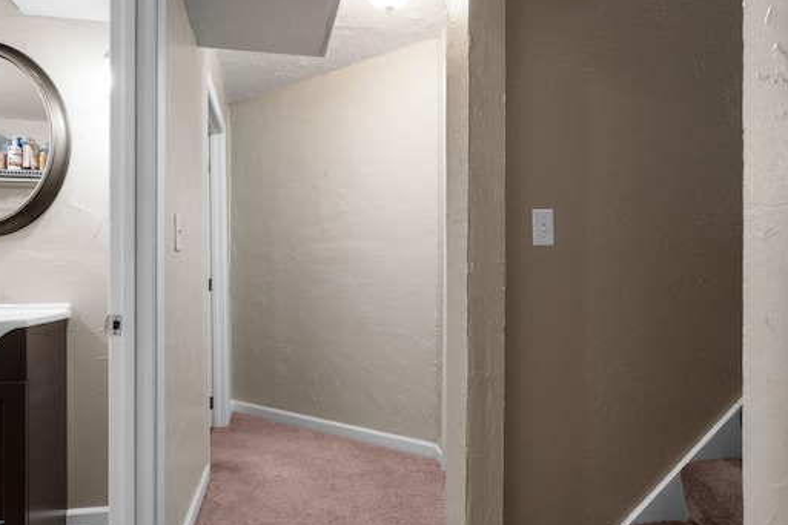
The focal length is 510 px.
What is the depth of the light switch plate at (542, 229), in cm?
154.7
